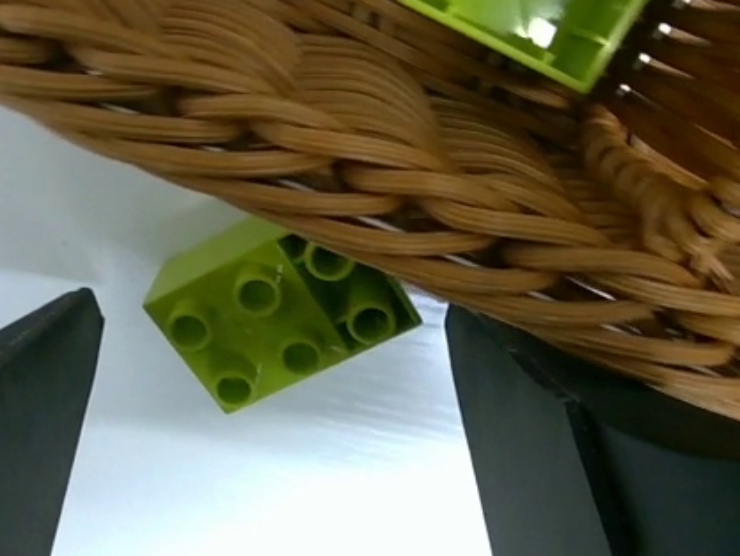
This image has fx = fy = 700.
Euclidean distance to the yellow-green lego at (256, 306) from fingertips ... 0.5 inches
